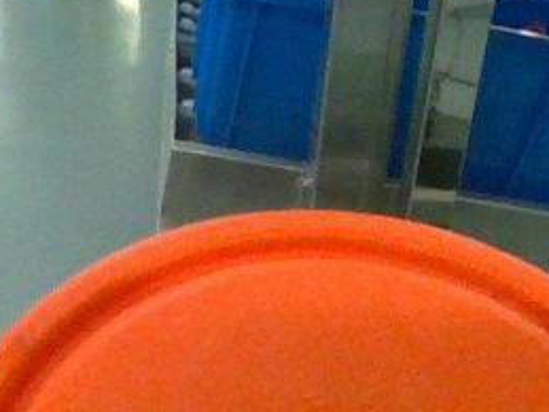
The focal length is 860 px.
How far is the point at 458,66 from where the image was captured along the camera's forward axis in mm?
700

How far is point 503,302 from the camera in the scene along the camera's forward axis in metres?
0.076

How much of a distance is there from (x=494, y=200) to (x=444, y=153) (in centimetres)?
17.6

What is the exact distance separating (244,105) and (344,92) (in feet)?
0.459

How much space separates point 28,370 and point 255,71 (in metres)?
0.783

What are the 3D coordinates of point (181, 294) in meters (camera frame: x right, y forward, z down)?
(-0.008, 0.073, 0.008)

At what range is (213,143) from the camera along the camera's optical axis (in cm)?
87.7

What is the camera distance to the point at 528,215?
880 millimetres

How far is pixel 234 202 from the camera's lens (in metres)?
0.844

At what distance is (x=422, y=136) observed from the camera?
71.9cm

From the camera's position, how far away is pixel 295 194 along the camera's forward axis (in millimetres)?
831

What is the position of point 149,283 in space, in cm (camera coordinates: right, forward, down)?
(-1.1, 7.3, 0.7)

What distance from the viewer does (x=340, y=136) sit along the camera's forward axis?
764 millimetres

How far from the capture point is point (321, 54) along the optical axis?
828 mm

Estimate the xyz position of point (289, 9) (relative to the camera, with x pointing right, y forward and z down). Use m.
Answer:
(0.010, 0.813, -0.176)
